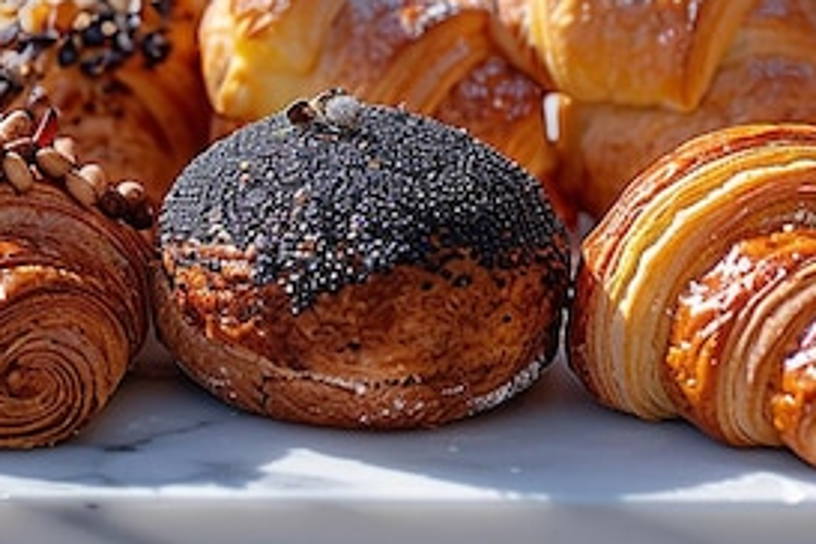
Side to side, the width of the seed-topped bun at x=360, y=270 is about 95 mm.
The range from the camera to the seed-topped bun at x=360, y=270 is 686 mm.
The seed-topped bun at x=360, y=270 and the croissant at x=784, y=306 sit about 97 mm from each other.
